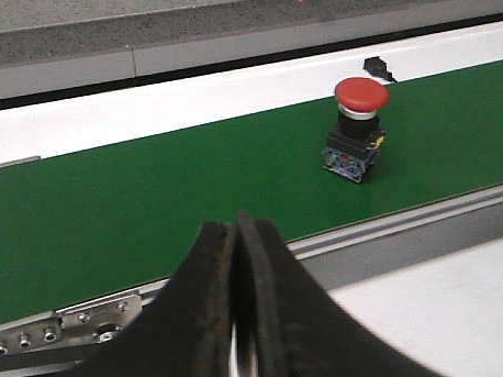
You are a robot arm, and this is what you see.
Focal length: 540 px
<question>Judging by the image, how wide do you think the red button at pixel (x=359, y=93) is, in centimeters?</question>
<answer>I'd estimate 3.6cm.</answer>
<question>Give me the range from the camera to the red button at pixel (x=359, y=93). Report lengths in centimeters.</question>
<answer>Maybe 38.3cm.</answer>
